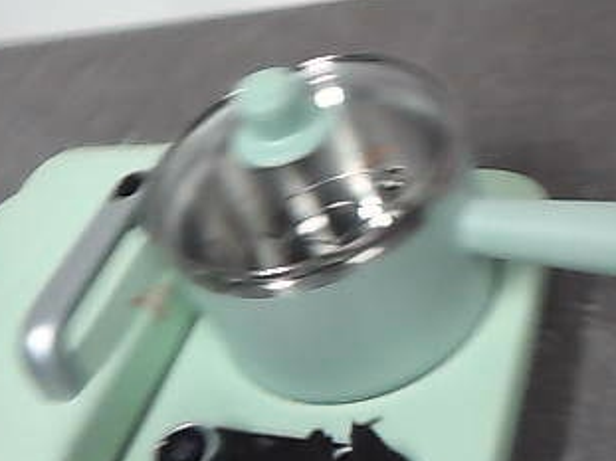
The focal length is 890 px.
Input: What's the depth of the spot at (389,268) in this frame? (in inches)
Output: About 14.7 in.
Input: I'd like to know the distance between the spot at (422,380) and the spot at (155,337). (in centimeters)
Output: About 14.5 cm.
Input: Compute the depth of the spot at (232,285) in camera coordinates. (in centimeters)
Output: About 38.5 cm.
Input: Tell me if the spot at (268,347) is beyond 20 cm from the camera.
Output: Yes.
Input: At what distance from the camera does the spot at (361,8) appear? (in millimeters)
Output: About 817 mm.
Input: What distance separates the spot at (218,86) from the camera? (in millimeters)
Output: About 798 mm.
